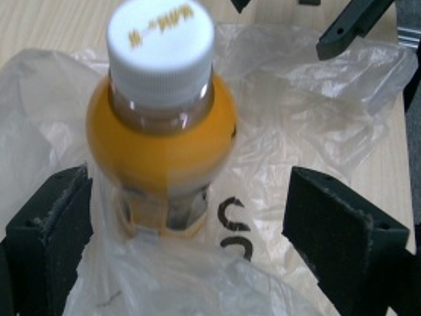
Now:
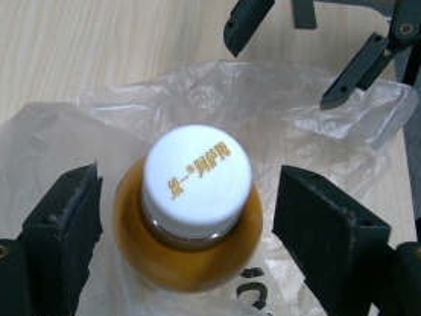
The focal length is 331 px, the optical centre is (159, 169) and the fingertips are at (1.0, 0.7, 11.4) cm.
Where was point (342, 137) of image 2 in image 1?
[337, 96]
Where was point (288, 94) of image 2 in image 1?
[284, 55]
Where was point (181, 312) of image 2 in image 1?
[160, 251]
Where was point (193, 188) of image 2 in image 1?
[153, 38]
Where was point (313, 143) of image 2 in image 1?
[309, 109]
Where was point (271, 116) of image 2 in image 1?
[266, 73]
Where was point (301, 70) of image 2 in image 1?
[299, 33]
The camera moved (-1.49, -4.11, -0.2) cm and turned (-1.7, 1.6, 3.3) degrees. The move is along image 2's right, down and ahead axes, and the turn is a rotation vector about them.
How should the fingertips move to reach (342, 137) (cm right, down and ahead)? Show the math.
Match in image 1: (337, 96)
Lens distortion: small
Without the rotation = (337, 96) rotated by (1.7, -1.6, -3.3) degrees = (322, 77)
Parallax in y = 77 − 137 = -60 px
Pixels from centre = 77 − 169 = -92 px
Depth = (focal length × move down − pixels from centre × move ahead) / parallax = (331 × (-4.11) − (-92) × (-0.2)) / (-60) = (-1360.41 − 18.4) / (-60) = -1378.81 / (-60) = 23.0 cm
Right of the camera = (x − centre x) × depth / focal length = (342 − 159) × 23.0 / 331 = 12.7 cm
Down from the camera = (y − centre y) × depth / focal length = (137 − 169) × 23.0 / 331 = -2.2 cm
Offset = (right, down, depth) − fingertips = (12.7, -2.2, 23.0) − (1.0, 0.7, 11.4) = (11.7, -2.9, 11.6) cm
Between the fingers? no
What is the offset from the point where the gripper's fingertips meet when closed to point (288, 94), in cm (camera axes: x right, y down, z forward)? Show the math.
Match in image 1: (284, 55)
Lens distortion: small
Without the rotation = (284, 55) rotated by (1.7, -1.6, -3.3) degrees = (268, 38)
Parallax in y = 38 − 94 = -56 px
Pixels from centre = 38 − 169 = -131 px
Depth = (focal length × move down − pixels from centre × move ahead) / parallax = (331 × (-4.11) − (-131) × (-0.2)) / (-56) = (-1360.41 − 26.2) / (-56) = -1386.61 / (-56) = 24.8 cm
Right of the camera = (x − centre x) × depth / focal length = (288 − 159) × 24.8 / 331 = 9.7 cm
Down from the camera = (y − centre y) × depth / focal length = (94 − 169) × 24.8 / 331 = -5.6 cm
Offset = (right, down, depth) − fingertips = (9.7, -5.6, 24.8) − (1.0, 0.7, 11.4) = (8.7, -6.3, 13.4) cm
Between the fingers? no
